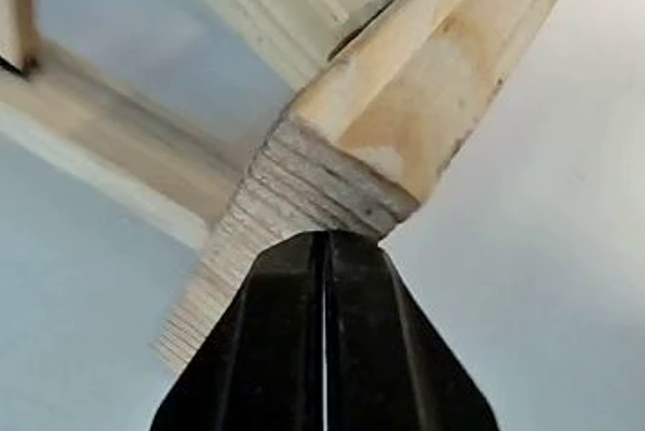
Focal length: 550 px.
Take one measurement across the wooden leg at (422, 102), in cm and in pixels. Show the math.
Actual size ≈ 2.6 cm
Edges: (359, 38), (461, 142)
Size in the image = √((461 - 359)² + (142 - 38)²) = 146 px
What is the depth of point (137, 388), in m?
0.18
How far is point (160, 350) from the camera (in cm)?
17.8
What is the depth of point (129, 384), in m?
0.18
